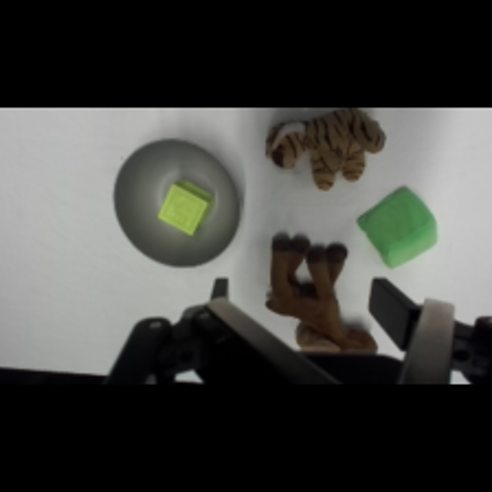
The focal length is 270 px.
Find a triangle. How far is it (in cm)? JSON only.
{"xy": [398, 227], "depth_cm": 36.2}
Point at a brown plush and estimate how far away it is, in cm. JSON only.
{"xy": [308, 295], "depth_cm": 40.7}
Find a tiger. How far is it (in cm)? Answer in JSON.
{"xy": [328, 143], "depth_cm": 31.8}
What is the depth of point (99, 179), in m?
0.420
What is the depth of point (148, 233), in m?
0.422
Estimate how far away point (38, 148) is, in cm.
41.2
